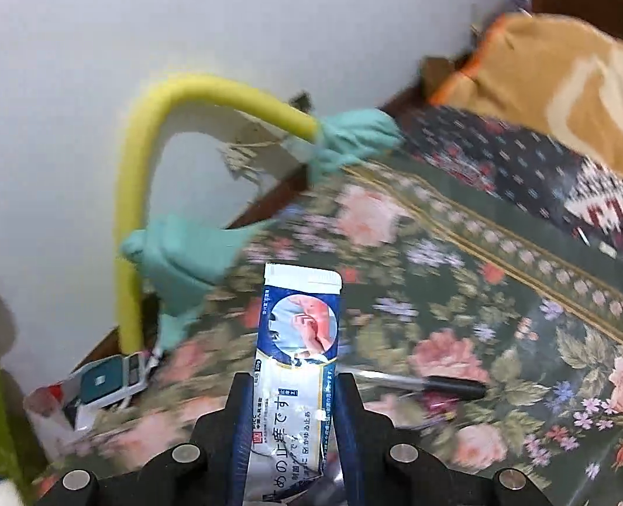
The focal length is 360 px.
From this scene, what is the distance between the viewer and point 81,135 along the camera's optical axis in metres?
0.617

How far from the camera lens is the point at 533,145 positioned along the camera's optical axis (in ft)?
1.007

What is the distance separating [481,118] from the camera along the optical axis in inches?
13.85

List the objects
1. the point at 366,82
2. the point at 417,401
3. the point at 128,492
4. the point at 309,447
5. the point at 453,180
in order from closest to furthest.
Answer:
the point at 128,492 < the point at 309,447 < the point at 417,401 < the point at 453,180 < the point at 366,82

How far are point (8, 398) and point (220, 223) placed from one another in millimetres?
736

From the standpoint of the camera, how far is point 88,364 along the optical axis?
2.609 ft

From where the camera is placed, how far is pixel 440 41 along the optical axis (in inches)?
53.24

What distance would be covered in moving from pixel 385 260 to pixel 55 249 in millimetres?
732

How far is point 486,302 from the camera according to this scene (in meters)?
0.276

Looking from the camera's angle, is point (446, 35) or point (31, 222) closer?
point (31, 222)

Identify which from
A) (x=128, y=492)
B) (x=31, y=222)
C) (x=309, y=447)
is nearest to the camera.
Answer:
(x=128, y=492)

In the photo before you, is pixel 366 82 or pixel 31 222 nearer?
pixel 31 222

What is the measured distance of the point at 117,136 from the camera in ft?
2.228

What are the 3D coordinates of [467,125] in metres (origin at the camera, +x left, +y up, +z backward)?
(-0.171, 0.143, -0.355)

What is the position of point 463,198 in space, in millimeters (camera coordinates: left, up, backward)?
(-147, 56, -327)

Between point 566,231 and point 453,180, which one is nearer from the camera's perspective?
point 566,231

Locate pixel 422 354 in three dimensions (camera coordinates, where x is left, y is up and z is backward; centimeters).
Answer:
(-8.5, -7.5, -25.9)

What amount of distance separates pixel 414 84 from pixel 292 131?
773 mm

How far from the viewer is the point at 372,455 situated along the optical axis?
0.246ft

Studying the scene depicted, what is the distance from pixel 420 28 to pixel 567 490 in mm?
1542

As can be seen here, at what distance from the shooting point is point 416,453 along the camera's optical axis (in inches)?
2.86

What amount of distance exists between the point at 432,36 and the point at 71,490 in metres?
1.699

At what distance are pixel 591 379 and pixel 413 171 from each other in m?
0.254
